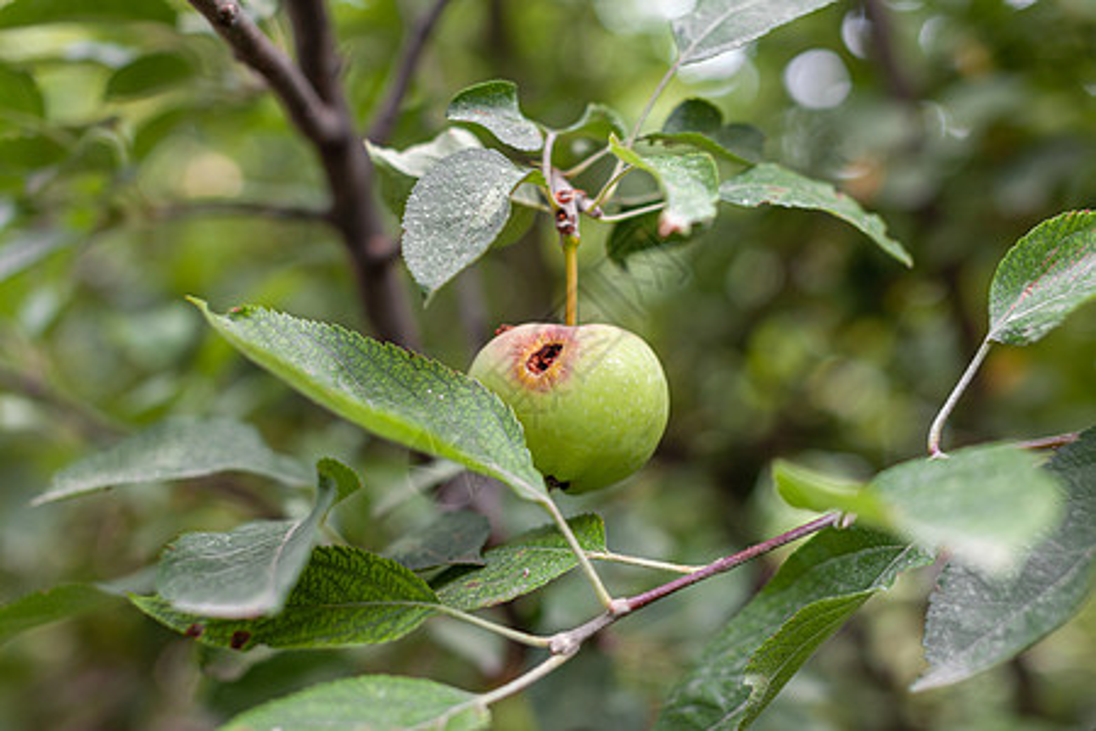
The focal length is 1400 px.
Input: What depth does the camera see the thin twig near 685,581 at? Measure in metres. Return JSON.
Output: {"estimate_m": 0.268}
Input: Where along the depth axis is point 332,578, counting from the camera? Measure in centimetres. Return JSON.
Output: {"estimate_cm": 27.3}
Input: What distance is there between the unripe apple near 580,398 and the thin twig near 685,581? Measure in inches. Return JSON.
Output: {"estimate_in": 1.6}
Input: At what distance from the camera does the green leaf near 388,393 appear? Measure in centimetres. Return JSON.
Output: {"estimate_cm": 26.4}
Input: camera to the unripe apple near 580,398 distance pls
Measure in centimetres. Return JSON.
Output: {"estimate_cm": 27.6}
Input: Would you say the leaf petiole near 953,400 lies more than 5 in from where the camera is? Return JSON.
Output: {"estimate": true}
